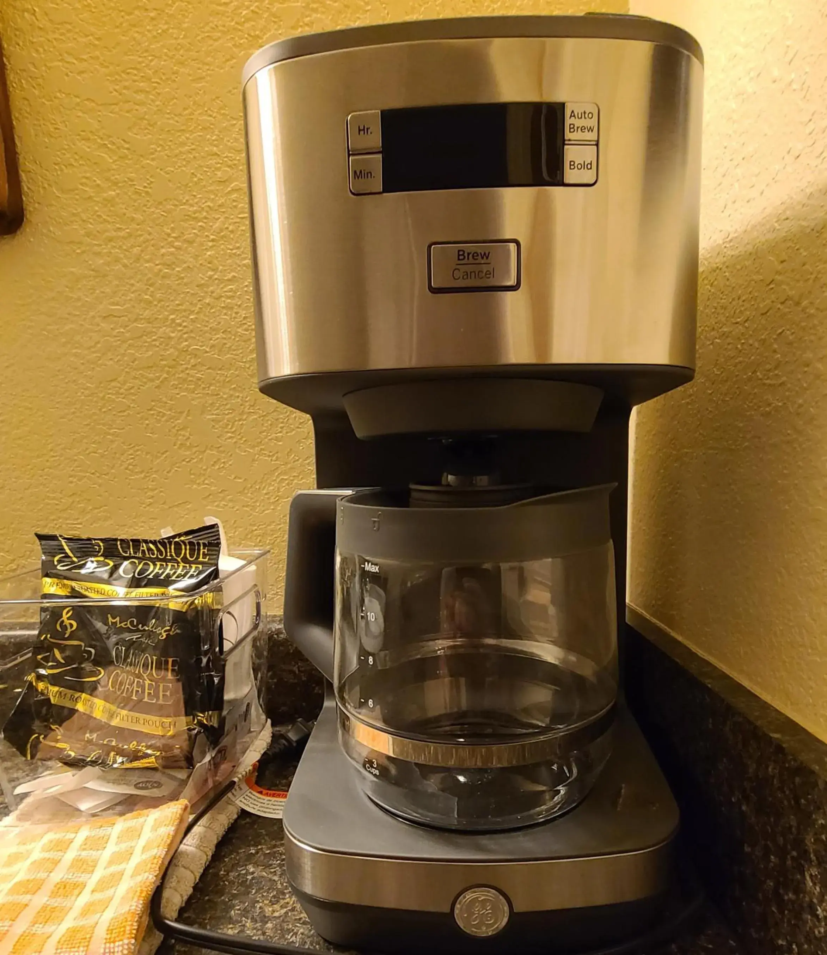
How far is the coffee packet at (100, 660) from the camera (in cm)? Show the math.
Opposite edges: (113, 537), (113, 767)
Physical size ≈ 18.9 cm
Size in the image = 767 - 537 = 230 px
Focal length ≈ 670 px
Depth = focal length · physical size / size in the image = 670 · 18.9 / 230 = 55.1 cm
